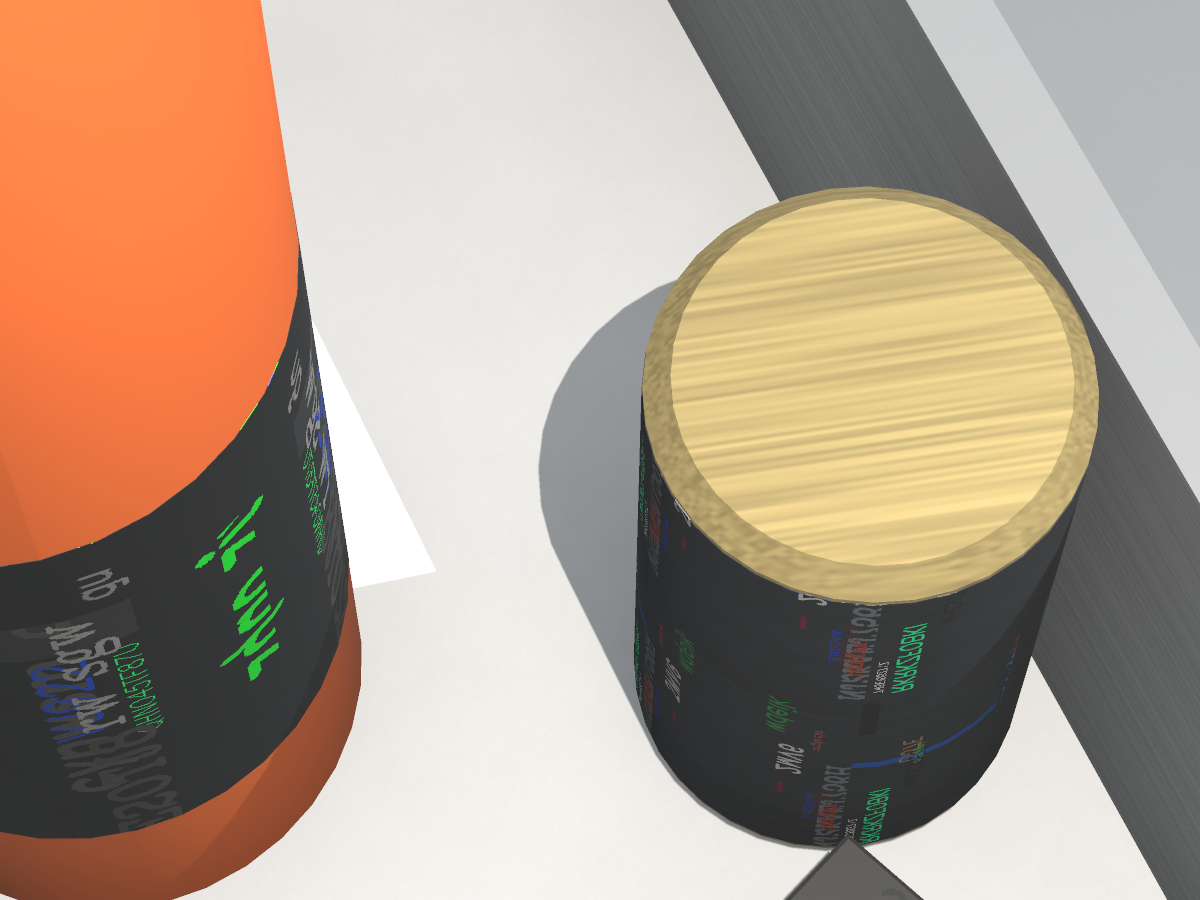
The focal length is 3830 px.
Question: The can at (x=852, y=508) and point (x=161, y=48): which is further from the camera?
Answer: the can at (x=852, y=508)

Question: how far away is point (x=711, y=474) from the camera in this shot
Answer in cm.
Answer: 54.3 cm

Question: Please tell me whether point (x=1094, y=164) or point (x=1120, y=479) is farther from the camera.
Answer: point (x=1094, y=164)

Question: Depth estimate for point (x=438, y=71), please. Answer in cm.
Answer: 70.8 cm

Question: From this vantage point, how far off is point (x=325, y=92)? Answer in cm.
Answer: 70.6 cm

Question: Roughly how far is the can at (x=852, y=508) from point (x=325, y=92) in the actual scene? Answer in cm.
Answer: 20.1 cm

